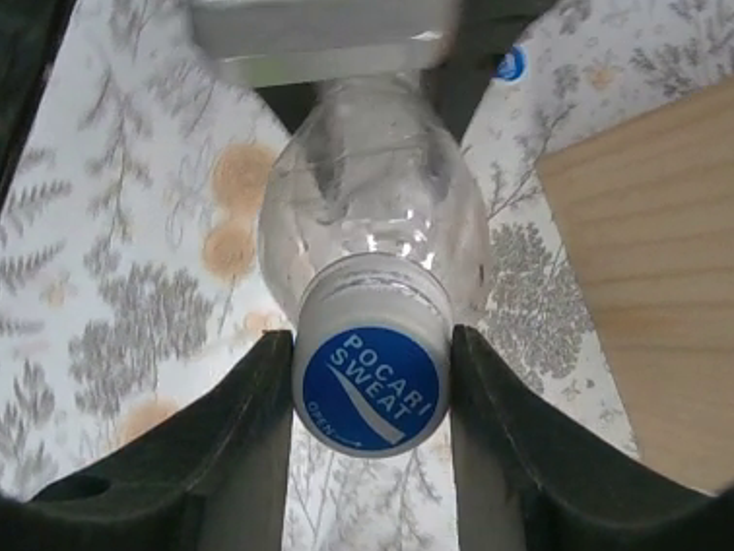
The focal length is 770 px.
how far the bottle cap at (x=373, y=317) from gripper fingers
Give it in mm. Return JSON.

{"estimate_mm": 16}

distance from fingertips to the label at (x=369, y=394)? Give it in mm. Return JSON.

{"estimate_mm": 15}

